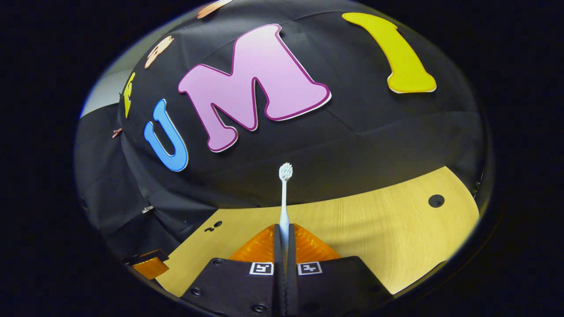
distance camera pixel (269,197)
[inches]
19.6

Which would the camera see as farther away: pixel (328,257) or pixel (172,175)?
pixel (172,175)

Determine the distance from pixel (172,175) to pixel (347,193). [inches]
29.5

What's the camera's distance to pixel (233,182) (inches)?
18.8

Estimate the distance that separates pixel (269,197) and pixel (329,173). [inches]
9.7

